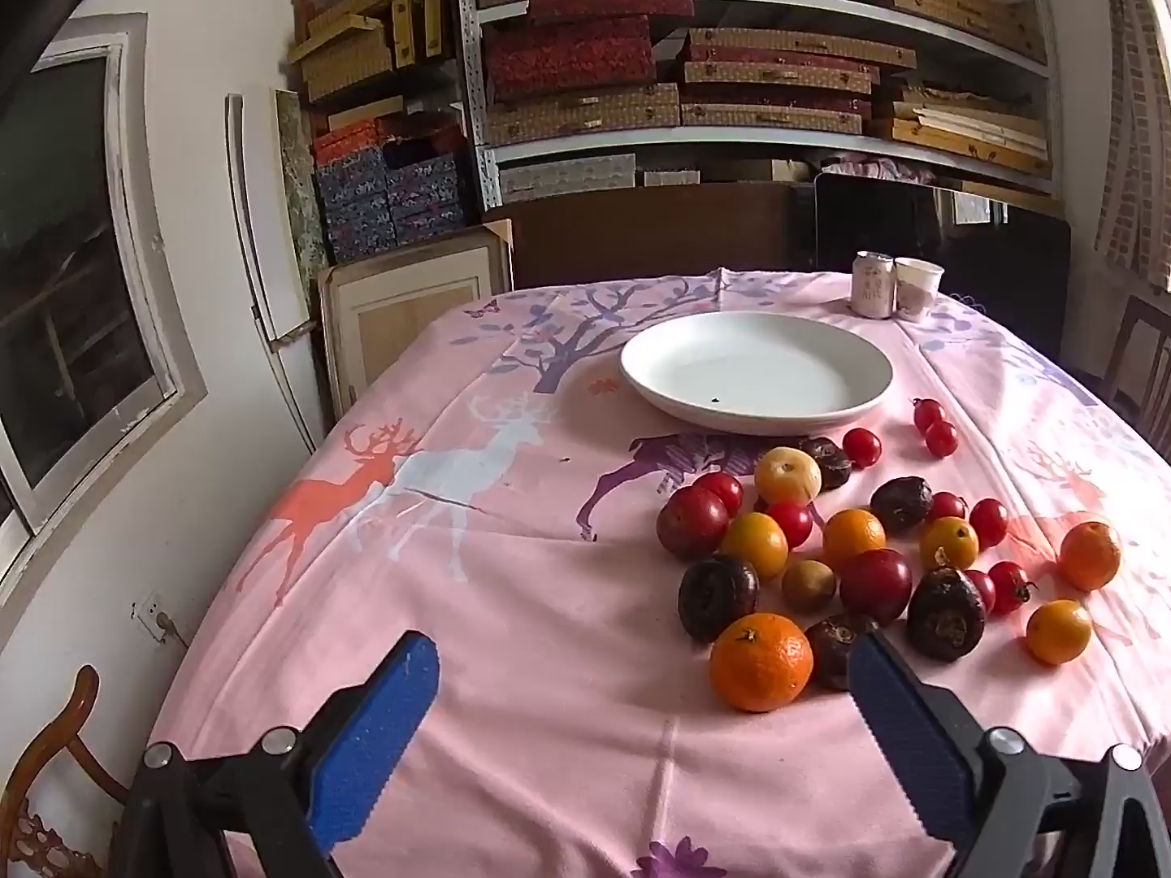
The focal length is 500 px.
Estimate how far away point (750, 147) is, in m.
1.212
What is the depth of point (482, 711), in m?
0.214
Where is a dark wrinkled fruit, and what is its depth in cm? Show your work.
Pixel: (719, 587)
Endpoints: (680, 618), (751, 566)
Apparent size = sqrt((751 - 680)**2 + (618 - 566)**2) = 88 px
True size ~ 4.4 cm
Depth = focal length * true size / apparent size = 500 * 4.4 / 88 = 25.0 cm
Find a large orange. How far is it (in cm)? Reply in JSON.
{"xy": [760, 664], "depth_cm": 19.3}
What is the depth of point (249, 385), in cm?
106.1
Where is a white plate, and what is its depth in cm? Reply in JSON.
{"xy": [728, 371], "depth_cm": 48.3}
